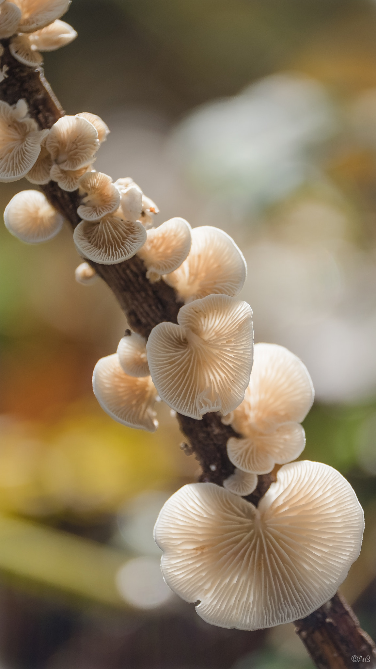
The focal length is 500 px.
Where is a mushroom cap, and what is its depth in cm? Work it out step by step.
Location: (261, 547)
Edges: (163, 569), (363, 523)
Span in pixels = √((363 − 163)² + (569 − 523)²) = 205 px
Real span ≈ 2.0 cm
Depth = focal length × real span ÷ span in pixels = 500 × 2.0 ÷ 205 = 4.9 cm
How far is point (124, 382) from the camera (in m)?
0.05
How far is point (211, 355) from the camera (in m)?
0.05
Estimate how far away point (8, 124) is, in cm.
4.4
